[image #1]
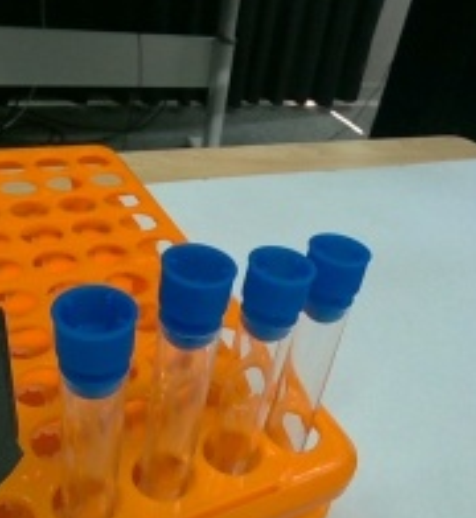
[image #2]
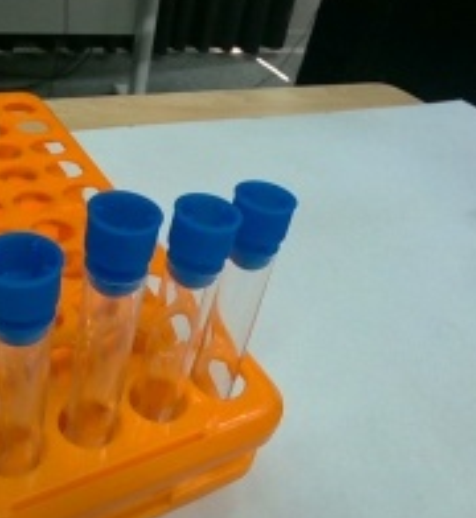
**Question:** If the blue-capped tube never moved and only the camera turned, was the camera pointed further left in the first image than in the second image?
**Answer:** yes

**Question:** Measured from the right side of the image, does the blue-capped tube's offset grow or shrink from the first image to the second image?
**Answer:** grow

